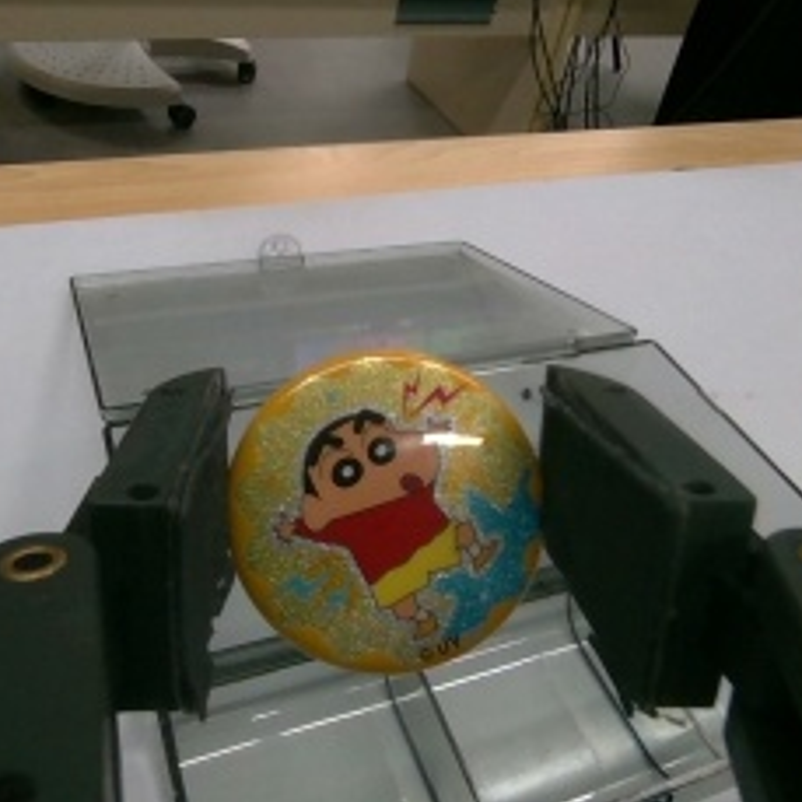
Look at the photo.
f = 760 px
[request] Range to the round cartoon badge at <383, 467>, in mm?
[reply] Close to 91 mm.
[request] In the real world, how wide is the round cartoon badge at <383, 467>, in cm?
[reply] It measures about 4 cm.
